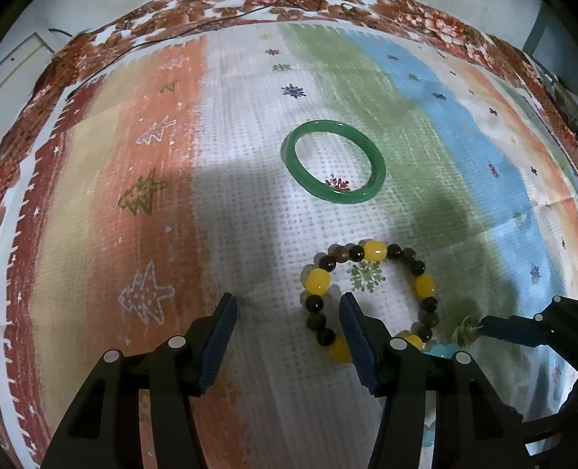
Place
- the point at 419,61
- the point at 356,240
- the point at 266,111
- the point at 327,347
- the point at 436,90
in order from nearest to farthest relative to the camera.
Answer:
the point at 327,347 < the point at 356,240 < the point at 266,111 < the point at 436,90 < the point at 419,61

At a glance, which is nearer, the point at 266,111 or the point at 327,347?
the point at 327,347

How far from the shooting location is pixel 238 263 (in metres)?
0.125

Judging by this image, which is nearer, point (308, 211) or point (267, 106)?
point (308, 211)

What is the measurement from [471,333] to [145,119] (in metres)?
0.322

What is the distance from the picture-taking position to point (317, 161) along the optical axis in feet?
0.515

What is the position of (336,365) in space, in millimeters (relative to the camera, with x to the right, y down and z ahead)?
(25, 67, 106)

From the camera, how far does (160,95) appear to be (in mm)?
189

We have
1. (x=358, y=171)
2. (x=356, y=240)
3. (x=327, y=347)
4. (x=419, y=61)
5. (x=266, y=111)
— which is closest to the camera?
(x=327, y=347)

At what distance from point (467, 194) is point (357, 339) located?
0.542ft

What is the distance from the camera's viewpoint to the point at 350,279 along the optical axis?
12.5 centimetres

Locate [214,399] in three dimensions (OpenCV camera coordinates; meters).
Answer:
(-0.038, 0.084, 0.093)

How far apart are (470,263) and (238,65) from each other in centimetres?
29.9

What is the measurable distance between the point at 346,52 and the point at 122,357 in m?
0.378

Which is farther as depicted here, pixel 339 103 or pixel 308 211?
pixel 339 103

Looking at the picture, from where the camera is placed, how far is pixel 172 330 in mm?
107

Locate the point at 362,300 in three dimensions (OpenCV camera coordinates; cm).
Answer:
(4.0, 3.6, 12.0)

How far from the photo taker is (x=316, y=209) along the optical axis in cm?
14.1

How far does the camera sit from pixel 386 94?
0.205 meters

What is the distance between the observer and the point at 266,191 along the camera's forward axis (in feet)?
0.473

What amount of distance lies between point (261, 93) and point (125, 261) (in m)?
0.180

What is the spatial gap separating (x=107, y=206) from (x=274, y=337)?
5.94 inches

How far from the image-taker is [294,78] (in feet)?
0.667
